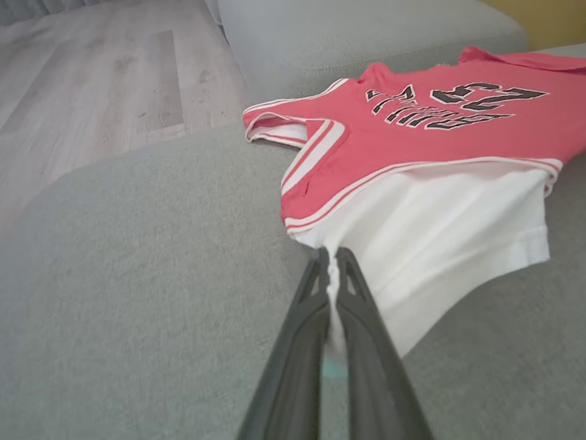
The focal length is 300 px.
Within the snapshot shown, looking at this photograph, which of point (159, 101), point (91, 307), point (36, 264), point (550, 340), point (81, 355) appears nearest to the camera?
point (550, 340)

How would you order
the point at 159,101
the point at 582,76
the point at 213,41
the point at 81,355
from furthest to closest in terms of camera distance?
the point at 213,41 → the point at 159,101 → the point at 582,76 → the point at 81,355

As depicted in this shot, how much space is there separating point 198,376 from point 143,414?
1.28 inches

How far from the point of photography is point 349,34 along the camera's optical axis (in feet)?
1.833

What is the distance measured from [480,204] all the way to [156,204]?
0.824ft

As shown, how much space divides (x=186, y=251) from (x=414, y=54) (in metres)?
0.543

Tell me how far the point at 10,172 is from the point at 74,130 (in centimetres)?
25.0

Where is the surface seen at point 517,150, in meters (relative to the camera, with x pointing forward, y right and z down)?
(0.209, 0.171, -0.054)

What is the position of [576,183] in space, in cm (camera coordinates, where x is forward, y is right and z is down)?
(20.6, 22.3, -3.0)

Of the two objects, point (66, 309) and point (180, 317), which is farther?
point (66, 309)

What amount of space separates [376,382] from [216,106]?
125.4cm

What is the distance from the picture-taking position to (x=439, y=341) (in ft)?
0.509

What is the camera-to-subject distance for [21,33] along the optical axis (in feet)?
7.744

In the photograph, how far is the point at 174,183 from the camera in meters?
0.292

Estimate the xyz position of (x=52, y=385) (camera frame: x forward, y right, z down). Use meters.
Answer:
(0.184, -0.142, 0.099)

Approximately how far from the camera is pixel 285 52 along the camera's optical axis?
22.87 inches

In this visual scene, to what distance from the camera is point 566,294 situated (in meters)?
0.157

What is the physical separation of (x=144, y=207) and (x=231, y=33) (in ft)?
3.376

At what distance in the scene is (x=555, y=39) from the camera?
581 mm

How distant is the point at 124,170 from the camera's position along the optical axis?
330mm

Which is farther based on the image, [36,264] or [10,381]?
[36,264]

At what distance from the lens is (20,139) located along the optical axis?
121.2 centimetres

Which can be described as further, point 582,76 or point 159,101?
point 159,101
